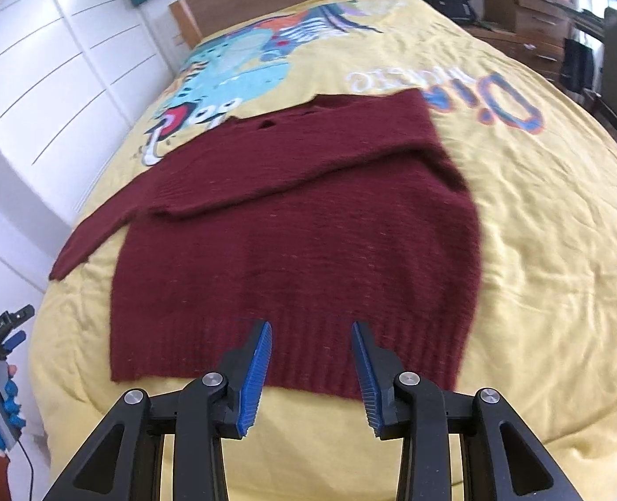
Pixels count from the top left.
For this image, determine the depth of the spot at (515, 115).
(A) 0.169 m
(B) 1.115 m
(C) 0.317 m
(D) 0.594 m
(C) 0.317 m
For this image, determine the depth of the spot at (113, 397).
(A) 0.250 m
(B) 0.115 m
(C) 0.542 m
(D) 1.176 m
(A) 0.250 m
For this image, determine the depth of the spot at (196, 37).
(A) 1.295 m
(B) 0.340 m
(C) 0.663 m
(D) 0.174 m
(A) 1.295 m
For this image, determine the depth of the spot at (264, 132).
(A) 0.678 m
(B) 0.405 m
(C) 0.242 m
(B) 0.405 m
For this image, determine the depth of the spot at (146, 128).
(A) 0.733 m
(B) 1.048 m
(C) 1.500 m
(A) 0.733 m
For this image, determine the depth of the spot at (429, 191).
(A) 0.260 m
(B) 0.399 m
(A) 0.260 m
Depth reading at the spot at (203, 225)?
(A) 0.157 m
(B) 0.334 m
(B) 0.334 m
